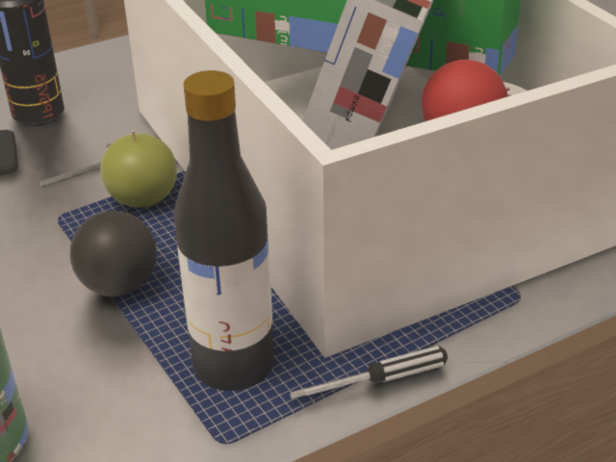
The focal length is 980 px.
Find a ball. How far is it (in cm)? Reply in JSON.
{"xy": [113, 253], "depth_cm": 73.6}
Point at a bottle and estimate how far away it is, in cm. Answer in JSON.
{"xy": [222, 244], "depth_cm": 61.6}
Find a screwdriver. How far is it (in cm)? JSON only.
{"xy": [387, 370], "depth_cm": 69.2}
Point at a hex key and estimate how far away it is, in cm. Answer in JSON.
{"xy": [71, 173], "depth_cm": 91.2}
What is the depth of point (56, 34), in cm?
264.1
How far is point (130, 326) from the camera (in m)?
0.754
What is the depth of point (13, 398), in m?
0.637
